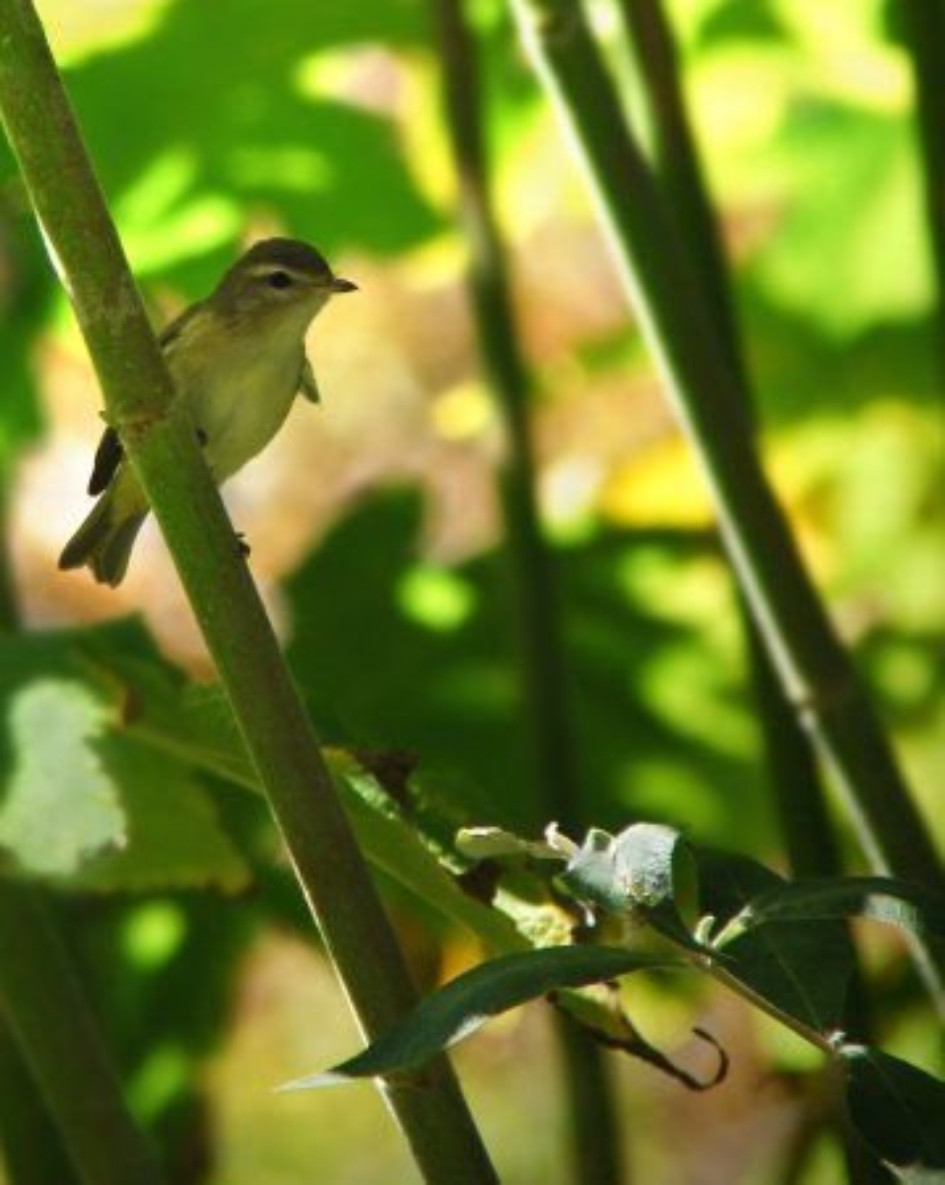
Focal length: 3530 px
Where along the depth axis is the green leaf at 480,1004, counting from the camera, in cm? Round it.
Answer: 83cm
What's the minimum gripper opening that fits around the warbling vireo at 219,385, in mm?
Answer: 44mm
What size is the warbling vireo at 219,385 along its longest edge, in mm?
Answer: 121mm
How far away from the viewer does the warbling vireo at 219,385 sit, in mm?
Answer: 1048mm
